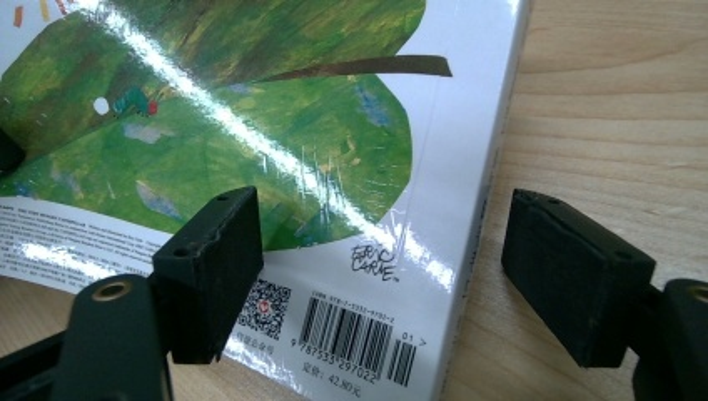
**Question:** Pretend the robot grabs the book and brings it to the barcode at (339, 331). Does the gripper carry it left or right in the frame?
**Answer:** right

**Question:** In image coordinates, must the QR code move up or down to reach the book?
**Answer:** up

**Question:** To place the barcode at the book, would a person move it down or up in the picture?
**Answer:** up

